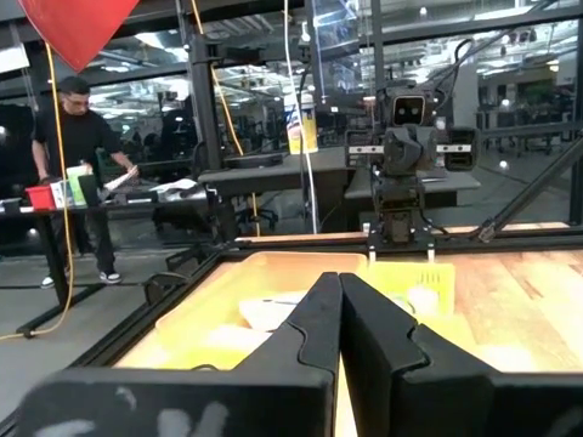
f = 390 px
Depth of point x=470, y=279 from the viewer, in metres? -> Approx. 0.6 m
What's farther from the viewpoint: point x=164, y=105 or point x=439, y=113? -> Point x=164, y=105
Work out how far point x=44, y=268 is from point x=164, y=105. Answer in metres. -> Approx. 2.0 m
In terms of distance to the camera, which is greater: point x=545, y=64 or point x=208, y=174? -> Point x=545, y=64
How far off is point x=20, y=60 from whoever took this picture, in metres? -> Approx. 3.6 m
